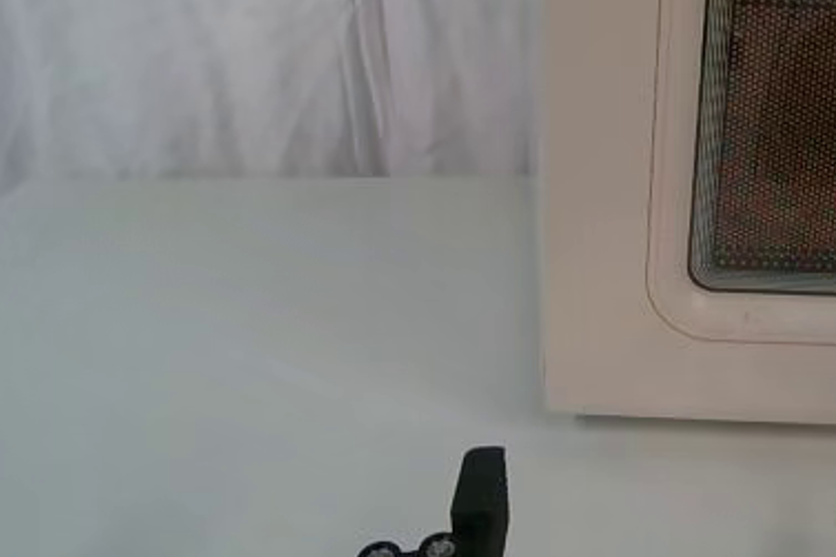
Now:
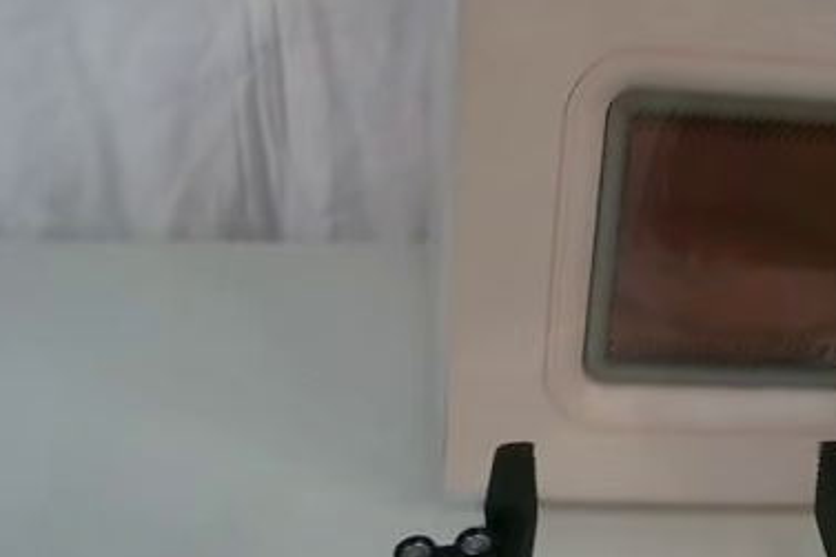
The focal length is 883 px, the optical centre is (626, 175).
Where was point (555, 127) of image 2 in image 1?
[651, 5]
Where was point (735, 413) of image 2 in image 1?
out of view
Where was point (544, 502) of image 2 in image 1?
[651, 423]
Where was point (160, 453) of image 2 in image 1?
[268, 372]
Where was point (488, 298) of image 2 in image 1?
[585, 198]
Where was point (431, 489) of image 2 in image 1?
[534, 409]
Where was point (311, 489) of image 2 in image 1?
[414, 407]
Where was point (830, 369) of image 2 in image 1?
out of view
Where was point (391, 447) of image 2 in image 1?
[494, 368]
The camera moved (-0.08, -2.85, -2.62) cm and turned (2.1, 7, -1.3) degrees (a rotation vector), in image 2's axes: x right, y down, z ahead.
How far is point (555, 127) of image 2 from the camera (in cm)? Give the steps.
Match in image 1: (651, 5)
Lens distortion: small
Without the rotation = (651, 5) rotated by (-2.1, -7, 1.3) degrees = (547, 37)
Shift in y = 37 - 127 = -90 px
Pixels from centre = 37 - 175 = -138 px
Depth = (focal length · move down - pixels from centre · move ahead) / shift = (883 · (-2.85) - (-138) · (-2.62)) / (-90) = (-2516.55 - 361.56) / (-90) = -2878.11 / (-90) = 32.0 cm
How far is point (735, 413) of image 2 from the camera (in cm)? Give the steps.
Match in image 1: out of view, so can't triangulate
Estimated depth ≈ 39.3 cm
